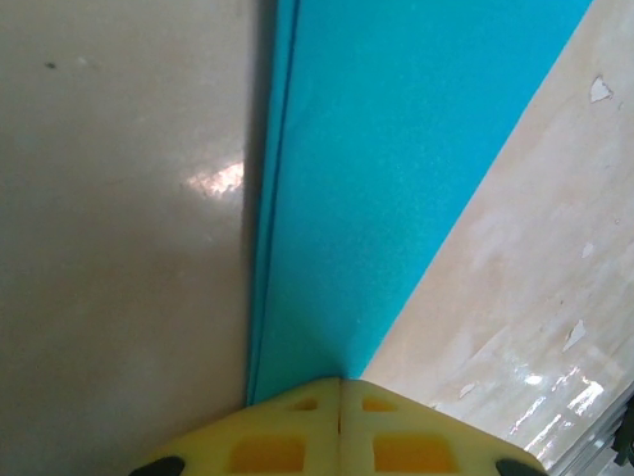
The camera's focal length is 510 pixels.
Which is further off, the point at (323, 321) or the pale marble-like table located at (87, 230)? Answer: Measured from the camera, the farther of the point at (323, 321) and the pale marble-like table located at (87, 230) is the point at (323, 321).
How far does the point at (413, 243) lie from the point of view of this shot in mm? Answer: The camera depth at the point at (413, 243) is 85 millimeters.
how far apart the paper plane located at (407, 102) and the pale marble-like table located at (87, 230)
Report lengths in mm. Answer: The estimated distance from the pale marble-like table located at (87, 230) to the paper plane located at (407, 102) is 44 millimeters.
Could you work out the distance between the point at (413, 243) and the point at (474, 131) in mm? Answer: From the point at (413, 243) to the point at (474, 131) it is 21 millimeters.
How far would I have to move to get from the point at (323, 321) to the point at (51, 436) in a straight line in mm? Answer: The straight-line distance between the point at (323, 321) and the point at (51, 436) is 39 millimeters.
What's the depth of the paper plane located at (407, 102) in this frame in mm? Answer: The distance between the lens and the paper plane located at (407, 102) is 69 millimeters.
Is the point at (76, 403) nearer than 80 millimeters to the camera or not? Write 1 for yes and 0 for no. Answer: 1
